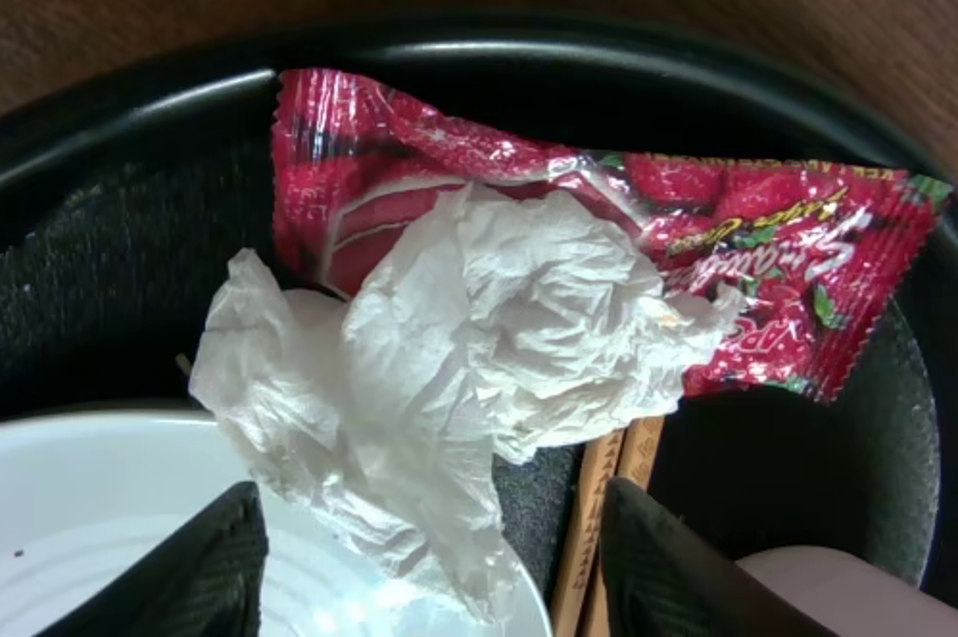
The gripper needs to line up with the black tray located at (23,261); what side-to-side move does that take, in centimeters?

Left: 7.3 cm

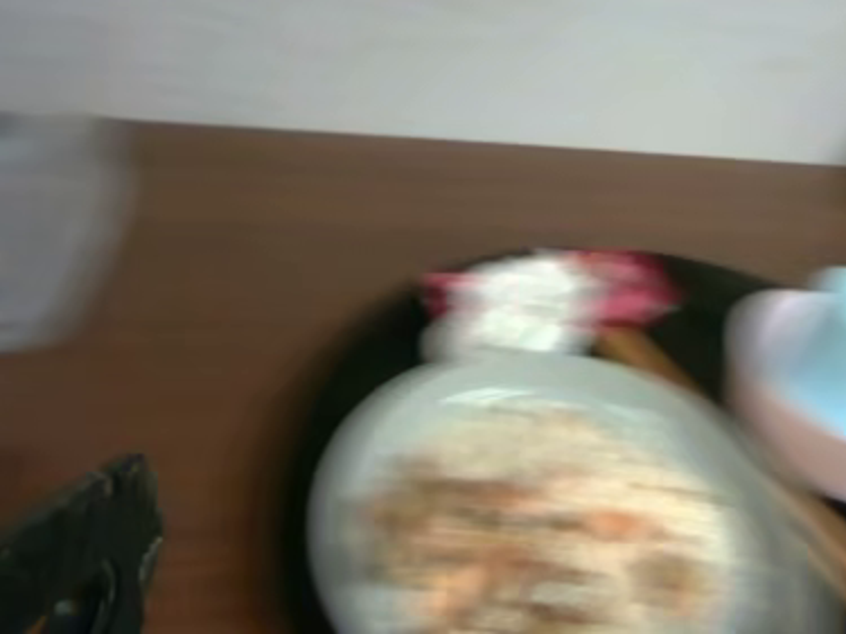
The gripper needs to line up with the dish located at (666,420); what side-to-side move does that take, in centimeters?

Right: 7.0 cm

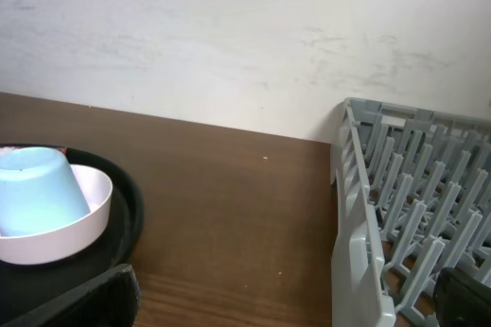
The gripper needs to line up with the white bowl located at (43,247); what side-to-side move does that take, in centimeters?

Left: 20.6 cm

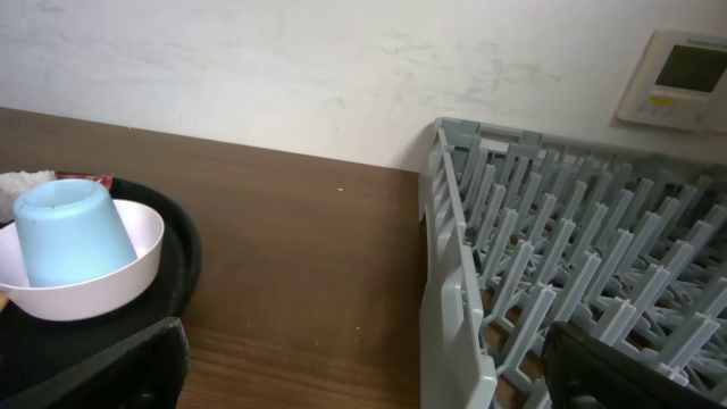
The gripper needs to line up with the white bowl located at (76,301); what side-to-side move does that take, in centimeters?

Left: 20.7 cm

